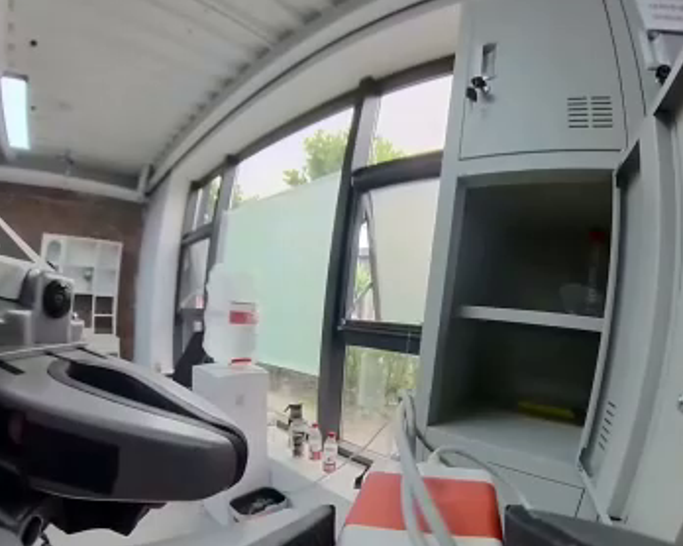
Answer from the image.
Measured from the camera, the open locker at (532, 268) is 64.9 cm away.
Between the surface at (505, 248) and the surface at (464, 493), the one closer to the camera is the surface at (464, 493).
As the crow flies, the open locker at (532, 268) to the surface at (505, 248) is 9.1 cm.
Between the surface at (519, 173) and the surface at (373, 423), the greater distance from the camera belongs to the surface at (373, 423).
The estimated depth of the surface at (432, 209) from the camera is 141.7 cm.
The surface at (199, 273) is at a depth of 311.0 cm.
